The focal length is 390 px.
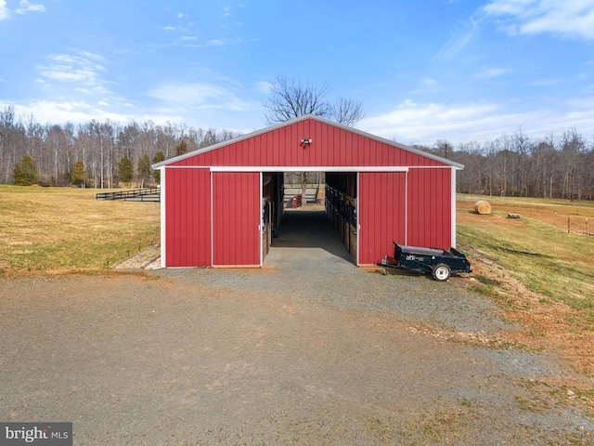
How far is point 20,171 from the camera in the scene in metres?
55.1

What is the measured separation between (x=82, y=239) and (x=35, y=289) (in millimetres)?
8944

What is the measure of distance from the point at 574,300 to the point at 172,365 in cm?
1024

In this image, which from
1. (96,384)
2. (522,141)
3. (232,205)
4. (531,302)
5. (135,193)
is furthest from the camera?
(522,141)

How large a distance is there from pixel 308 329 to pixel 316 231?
46.2 feet

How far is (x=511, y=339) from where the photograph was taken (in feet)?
23.4

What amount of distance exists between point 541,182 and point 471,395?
242 ft

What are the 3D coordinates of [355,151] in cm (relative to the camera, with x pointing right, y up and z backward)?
(196, 237, -1313)

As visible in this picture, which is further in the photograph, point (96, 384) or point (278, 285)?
point (278, 285)

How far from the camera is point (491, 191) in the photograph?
6619cm

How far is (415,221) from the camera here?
43.0 feet

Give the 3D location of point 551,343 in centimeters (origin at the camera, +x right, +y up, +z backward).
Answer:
(455, -215, -704)

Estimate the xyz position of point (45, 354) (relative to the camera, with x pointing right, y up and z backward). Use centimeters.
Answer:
(-399, -208, -626)

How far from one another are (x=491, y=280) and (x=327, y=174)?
18.0 m

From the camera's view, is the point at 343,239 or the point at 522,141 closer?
the point at 343,239

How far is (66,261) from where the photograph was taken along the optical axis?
1377 cm

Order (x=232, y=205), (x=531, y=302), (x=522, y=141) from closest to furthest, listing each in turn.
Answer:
(x=531, y=302)
(x=232, y=205)
(x=522, y=141)

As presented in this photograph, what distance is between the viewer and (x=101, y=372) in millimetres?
5660

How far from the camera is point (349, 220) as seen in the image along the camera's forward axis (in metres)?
15.9

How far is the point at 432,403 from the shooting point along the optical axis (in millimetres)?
4906

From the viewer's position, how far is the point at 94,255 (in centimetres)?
1502

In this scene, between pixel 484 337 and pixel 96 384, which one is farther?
pixel 484 337

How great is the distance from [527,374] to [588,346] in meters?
2.14
